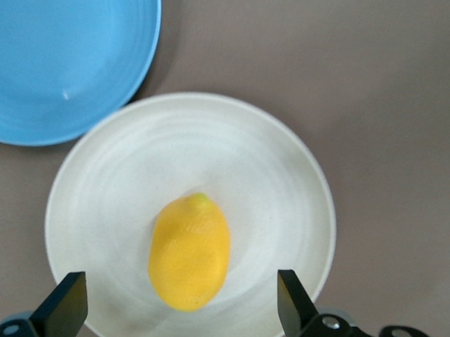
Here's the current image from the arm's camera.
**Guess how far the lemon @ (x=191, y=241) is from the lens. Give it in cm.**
21.6 cm

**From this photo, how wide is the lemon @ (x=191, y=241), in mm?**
54 mm

